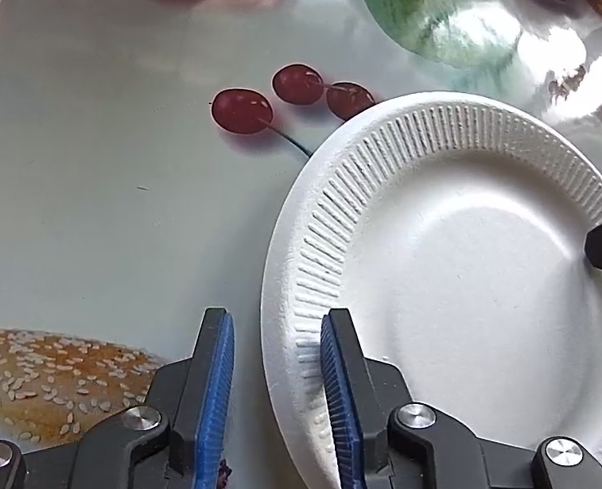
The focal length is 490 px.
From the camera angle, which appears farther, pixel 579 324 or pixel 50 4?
pixel 579 324

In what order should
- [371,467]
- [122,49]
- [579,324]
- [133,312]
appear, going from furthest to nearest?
[579,324]
[122,49]
[133,312]
[371,467]

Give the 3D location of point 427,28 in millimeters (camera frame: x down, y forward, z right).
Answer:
(-98, 204, 60)

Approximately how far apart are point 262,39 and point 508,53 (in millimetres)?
134

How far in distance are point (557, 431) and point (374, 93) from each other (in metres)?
0.146

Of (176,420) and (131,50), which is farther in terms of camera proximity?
(131,50)

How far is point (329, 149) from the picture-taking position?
0.150 meters

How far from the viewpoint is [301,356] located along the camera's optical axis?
0.127 metres

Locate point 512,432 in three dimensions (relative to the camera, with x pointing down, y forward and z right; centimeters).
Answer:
(6.6, 14.9, 7.3)

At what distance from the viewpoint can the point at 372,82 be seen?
0.595ft

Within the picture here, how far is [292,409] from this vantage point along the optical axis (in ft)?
0.396

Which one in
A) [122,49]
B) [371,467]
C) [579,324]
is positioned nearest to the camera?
[371,467]

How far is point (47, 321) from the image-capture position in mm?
120

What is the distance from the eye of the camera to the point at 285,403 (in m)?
0.122

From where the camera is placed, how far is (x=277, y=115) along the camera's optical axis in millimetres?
162

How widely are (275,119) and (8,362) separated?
0.374 ft

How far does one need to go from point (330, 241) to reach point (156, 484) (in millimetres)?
89

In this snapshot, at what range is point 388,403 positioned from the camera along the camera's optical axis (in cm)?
8.9

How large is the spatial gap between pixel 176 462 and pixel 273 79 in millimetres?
133

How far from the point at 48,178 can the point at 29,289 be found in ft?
0.111

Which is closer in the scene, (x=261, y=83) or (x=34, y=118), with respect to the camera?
(x=34, y=118)

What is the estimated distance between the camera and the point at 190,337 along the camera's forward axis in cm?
13.3

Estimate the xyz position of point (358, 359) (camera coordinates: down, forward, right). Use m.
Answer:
(0.024, 0.101, 0.012)
